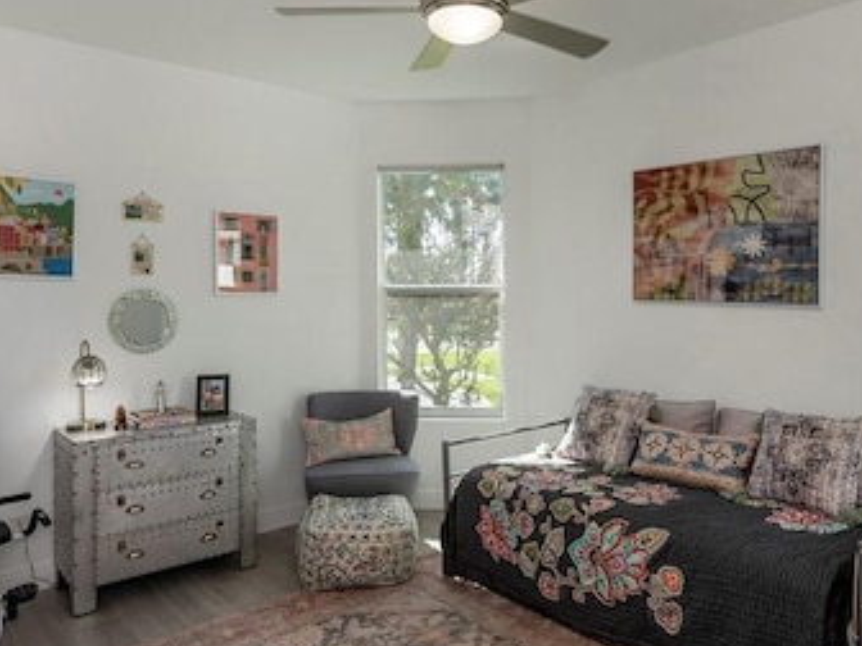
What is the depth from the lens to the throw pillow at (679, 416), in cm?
364.6
